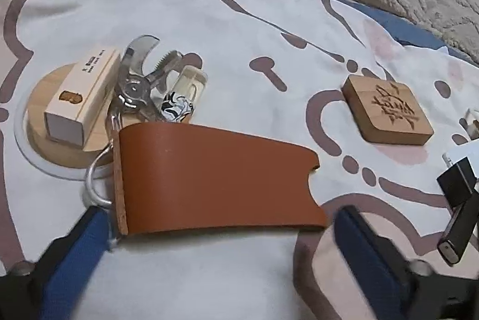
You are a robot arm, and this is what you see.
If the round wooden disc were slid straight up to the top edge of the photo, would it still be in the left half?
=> Yes.
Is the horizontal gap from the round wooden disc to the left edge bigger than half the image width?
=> No.
